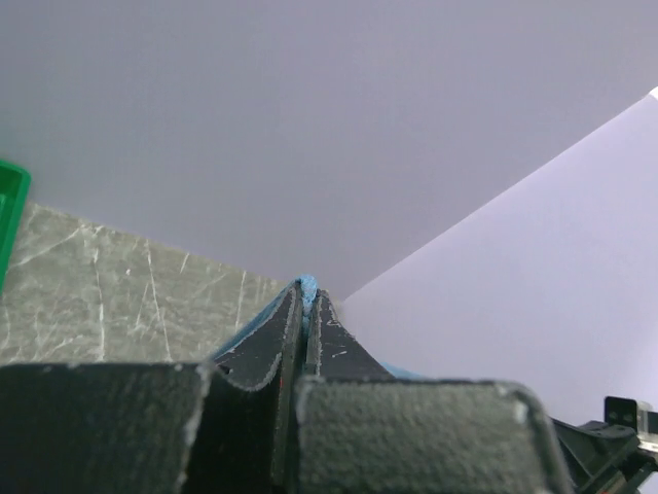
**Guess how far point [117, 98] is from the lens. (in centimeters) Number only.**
57.4

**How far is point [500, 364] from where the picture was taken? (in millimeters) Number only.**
850

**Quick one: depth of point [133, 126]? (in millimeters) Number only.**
614

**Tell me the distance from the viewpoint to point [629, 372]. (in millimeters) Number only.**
698

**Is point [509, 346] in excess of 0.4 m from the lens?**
Yes.

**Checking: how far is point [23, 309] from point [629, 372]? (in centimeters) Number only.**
98.4

